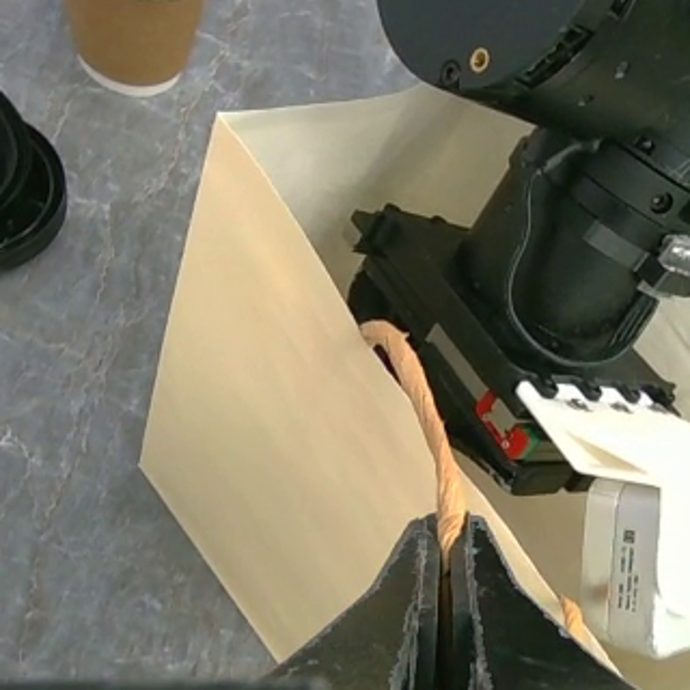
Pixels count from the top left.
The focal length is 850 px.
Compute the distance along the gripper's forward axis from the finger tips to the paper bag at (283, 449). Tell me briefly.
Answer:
85 mm or so.
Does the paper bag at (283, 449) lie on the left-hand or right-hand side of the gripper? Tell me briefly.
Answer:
Left for the paper bag at (283, 449).
